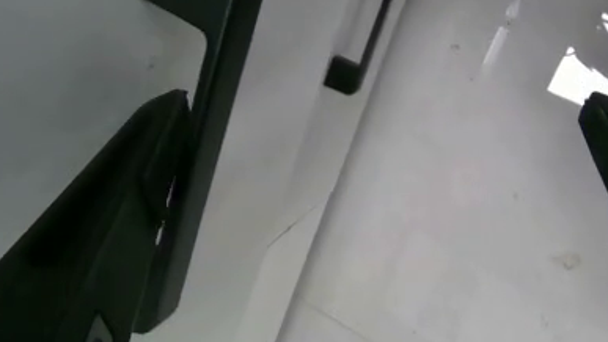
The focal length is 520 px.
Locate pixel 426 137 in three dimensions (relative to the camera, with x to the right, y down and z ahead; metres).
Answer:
(0.132, -0.037, 0.534)

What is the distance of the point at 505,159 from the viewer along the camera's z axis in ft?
1.650

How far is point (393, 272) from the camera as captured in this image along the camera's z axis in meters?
0.603

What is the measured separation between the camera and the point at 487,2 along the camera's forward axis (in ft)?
1.518

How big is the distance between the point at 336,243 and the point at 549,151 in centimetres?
27.2

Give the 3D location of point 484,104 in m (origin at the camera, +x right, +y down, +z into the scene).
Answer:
(0.183, -0.068, 0.495)

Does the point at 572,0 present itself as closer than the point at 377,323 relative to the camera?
Yes

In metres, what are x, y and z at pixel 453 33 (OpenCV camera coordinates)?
(0.149, -0.137, 0.487)

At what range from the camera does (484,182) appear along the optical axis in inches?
20.49

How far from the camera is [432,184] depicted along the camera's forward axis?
54.9 centimetres

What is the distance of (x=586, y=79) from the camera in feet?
1.454

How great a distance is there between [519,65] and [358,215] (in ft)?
0.818

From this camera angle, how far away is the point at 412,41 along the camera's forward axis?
1.672 feet

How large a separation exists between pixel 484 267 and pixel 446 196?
89 mm

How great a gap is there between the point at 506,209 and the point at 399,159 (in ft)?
0.411

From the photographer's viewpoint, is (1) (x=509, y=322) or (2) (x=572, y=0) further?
(1) (x=509, y=322)

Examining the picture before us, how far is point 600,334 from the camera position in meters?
0.506

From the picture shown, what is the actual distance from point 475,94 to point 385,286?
0.839 ft

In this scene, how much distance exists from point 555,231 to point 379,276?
0.693 feet

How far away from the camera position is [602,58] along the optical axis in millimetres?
431
